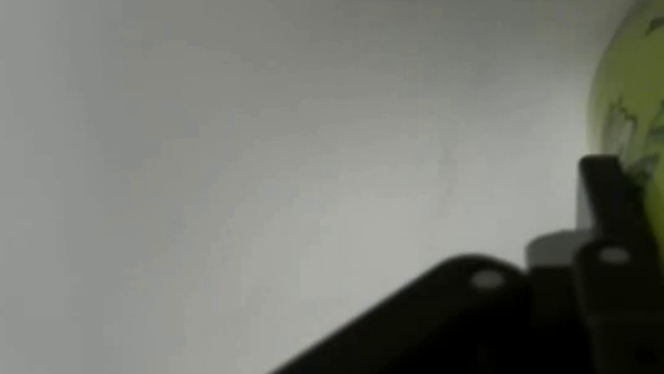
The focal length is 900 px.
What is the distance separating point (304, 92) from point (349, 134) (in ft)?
0.051

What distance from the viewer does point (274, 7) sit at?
22.2 cm

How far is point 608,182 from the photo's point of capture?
15.1 centimetres

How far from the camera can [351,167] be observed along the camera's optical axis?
0.234 metres

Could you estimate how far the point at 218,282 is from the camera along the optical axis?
25.5 cm

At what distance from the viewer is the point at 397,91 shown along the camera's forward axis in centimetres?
22.4

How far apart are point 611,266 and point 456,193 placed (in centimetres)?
11.0

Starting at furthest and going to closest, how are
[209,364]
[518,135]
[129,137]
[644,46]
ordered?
[209,364] → [129,137] → [518,135] → [644,46]

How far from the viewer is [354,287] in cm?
24.7

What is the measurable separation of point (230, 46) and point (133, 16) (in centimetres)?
2.5

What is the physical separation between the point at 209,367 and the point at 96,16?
0.331 ft

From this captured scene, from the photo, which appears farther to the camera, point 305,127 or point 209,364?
point 209,364

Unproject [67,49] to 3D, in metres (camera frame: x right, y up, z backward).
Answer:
(-0.065, 0.035, -0.237)

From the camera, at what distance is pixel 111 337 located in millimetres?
268

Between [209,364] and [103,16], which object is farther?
[209,364]

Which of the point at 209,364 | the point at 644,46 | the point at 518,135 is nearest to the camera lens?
the point at 644,46

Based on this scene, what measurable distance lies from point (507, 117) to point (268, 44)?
0.062m

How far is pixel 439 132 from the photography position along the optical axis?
226 millimetres

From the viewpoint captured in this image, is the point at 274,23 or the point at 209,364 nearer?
the point at 274,23

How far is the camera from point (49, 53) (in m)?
0.239

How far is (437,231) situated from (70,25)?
105 millimetres

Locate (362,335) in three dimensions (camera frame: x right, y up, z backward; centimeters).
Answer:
(0.4, -1.8, -11.1)

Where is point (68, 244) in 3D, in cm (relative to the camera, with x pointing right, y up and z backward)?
(-6.9, -1.5, -25.9)
